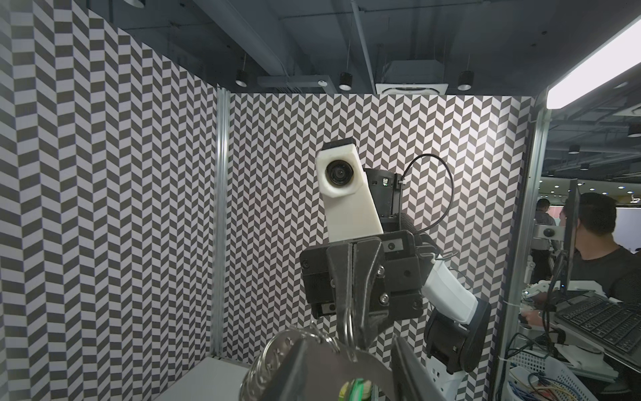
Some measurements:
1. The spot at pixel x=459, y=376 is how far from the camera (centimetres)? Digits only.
40.0
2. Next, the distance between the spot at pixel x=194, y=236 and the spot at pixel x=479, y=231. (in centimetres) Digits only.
86.8
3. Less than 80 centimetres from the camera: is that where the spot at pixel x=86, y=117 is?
yes
